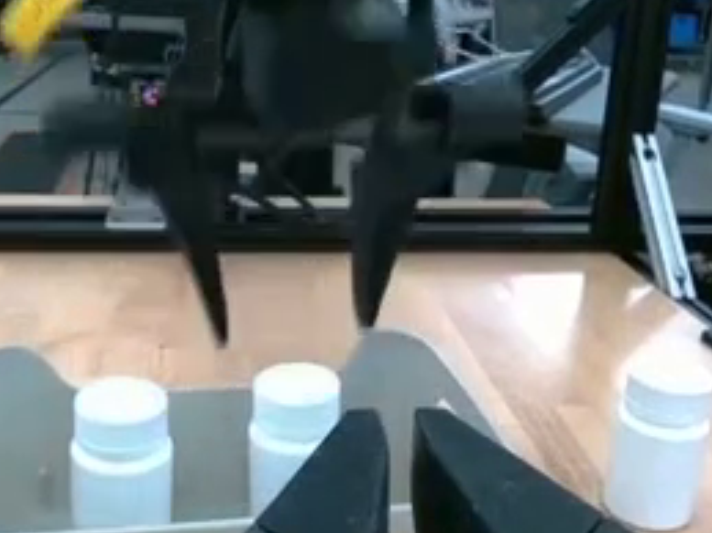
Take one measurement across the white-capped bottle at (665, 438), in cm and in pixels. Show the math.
Actual size ≈ 3.8 cm
Edges: (615, 431), (704, 445)
Apparent size = √((704 - 615)² + (445 - 431)²) = 90 px
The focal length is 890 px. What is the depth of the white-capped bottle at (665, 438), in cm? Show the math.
Distance = focal length · actual size / apparent size = 890 · 3.8 / 90 = 37.6 cm
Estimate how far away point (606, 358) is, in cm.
57.7
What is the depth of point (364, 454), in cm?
9.1
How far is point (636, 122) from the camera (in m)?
0.770
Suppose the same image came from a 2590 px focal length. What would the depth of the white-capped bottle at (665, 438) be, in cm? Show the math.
Distance = focal length · actual size / apparent size = 2590 · 3.8 / 90 = 109.4 cm
